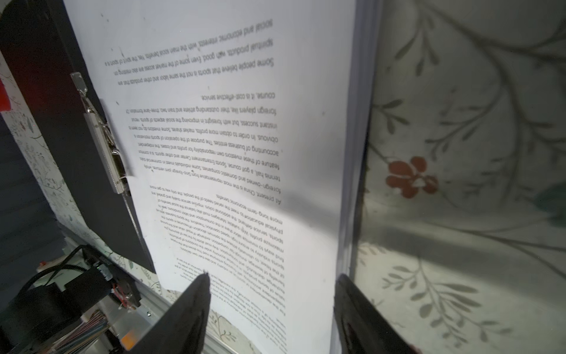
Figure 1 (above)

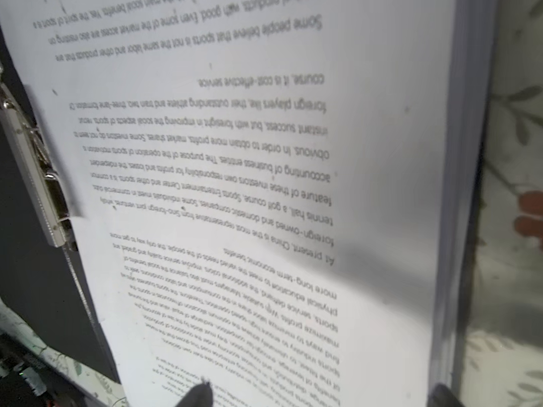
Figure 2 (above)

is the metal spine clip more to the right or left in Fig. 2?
left
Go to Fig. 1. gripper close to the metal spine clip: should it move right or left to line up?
left
